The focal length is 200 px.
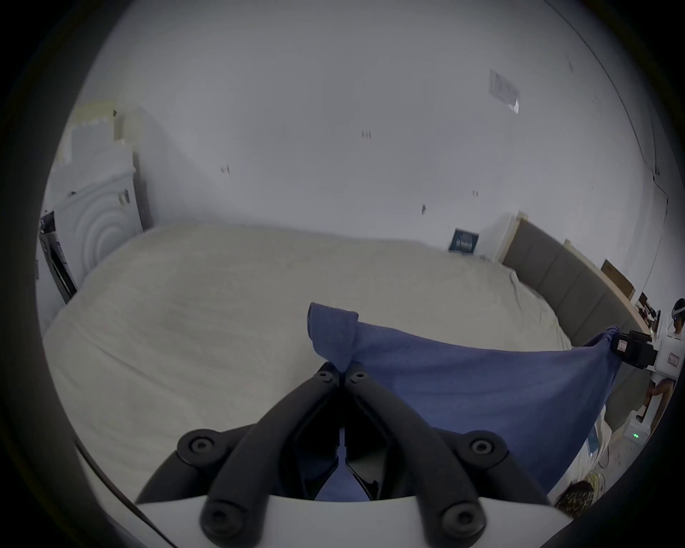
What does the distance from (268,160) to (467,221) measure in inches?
41.10

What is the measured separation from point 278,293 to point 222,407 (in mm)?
322

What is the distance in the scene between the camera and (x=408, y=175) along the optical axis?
823mm

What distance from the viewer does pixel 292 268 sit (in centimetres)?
63.2

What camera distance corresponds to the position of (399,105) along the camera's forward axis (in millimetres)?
643

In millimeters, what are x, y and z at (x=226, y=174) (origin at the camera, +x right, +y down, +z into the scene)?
(-562, -483, 796)

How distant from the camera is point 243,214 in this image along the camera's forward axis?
912 millimetres

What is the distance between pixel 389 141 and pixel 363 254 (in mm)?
516

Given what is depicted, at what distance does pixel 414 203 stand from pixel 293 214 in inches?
22.89

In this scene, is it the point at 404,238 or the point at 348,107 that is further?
the point at 404,238

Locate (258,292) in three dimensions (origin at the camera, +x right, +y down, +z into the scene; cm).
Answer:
(-22.9, 4.8, 51.4)

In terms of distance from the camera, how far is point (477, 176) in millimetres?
799

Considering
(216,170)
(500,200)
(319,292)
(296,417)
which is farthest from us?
(500,200)

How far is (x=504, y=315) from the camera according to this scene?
56.3 cm

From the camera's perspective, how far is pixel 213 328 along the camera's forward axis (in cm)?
39.0

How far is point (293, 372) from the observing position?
1.148 ft

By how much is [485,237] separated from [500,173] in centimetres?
38.6

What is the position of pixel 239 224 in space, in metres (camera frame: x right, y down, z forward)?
(-0.535, -0.259, 0.940)

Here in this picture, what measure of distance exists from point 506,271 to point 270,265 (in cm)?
110.6

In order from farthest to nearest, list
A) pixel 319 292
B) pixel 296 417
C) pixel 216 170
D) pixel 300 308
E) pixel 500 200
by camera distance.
pixel 500 200 → pixel 216 170 → pixel 319 292 → pixel 300 308 → pixel 296 417

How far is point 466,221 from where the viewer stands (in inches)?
36.86

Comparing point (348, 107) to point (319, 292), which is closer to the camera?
point (319, 292)

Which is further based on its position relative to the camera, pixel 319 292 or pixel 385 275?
pixel 385 275
